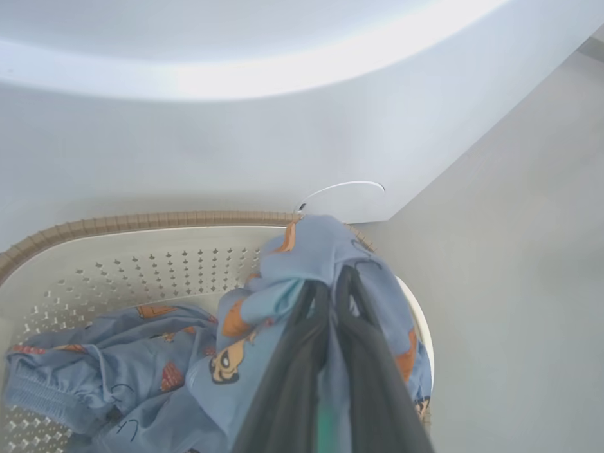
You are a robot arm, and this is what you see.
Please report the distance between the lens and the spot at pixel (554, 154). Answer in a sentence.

Looking through the camera, the spot at pixel (554, 154) is about 782 mm away.

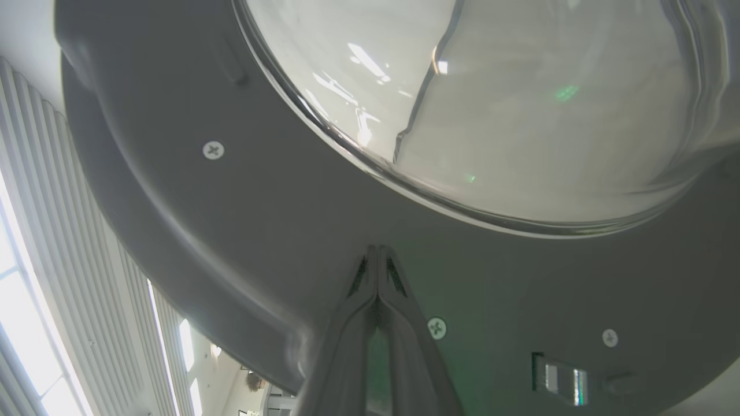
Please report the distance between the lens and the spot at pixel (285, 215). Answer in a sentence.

Looking through the camera, the spot at pixel (285, 215) is about 101 mm away.

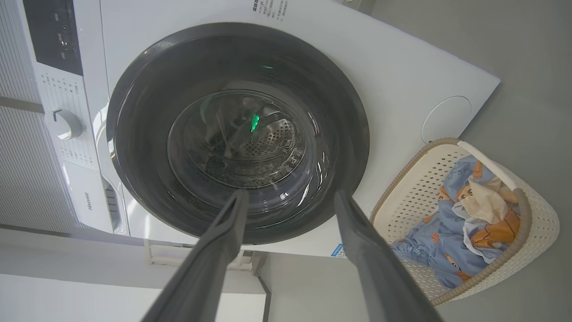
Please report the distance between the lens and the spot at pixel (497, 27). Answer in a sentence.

Looking through the camera, the spot at pixel (497, 27) is about 447 mm away.

